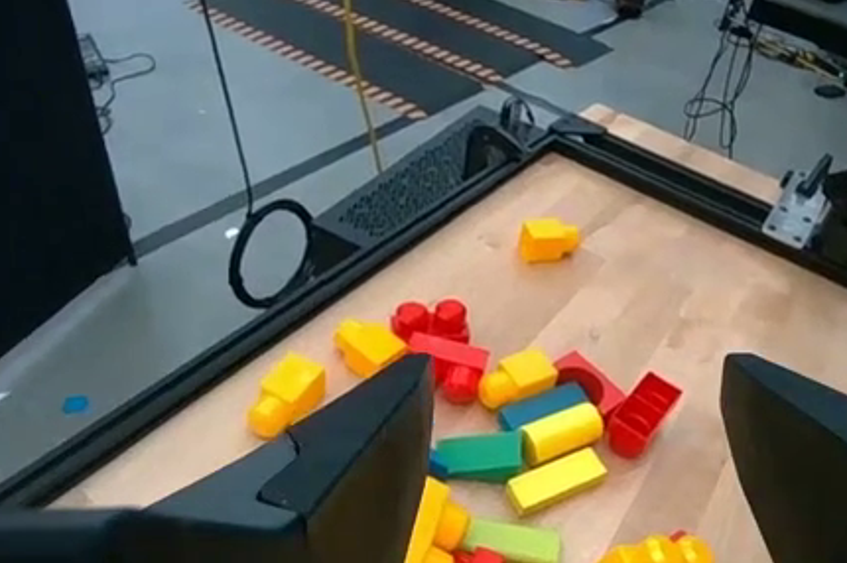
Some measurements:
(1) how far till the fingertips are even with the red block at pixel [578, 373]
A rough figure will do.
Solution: around 37 cm
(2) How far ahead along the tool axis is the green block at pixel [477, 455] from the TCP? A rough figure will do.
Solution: around 29 cm
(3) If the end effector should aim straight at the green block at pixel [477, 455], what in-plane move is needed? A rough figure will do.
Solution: 4 cm to the left; 21 cm down
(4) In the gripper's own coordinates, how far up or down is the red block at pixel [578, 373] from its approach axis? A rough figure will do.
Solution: 19 cm down
